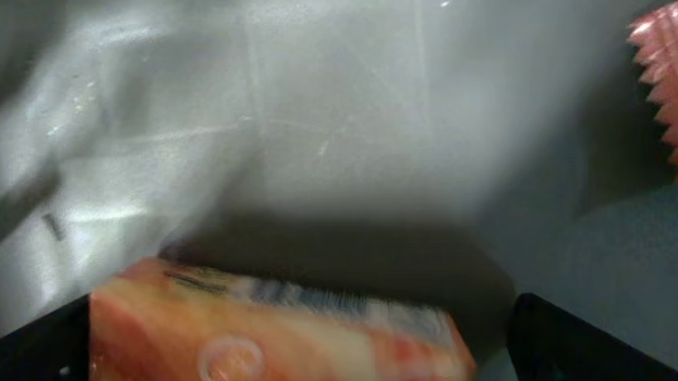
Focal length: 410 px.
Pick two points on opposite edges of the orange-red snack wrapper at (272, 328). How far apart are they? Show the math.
True size ≈ 7.1 cm
Opposite edges: (91, 328), (453, 328)
Apparent size = 453 − 91 = 362 px
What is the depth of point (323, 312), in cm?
8.1
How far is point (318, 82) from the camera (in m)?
0.094
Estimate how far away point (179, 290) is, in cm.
8.2
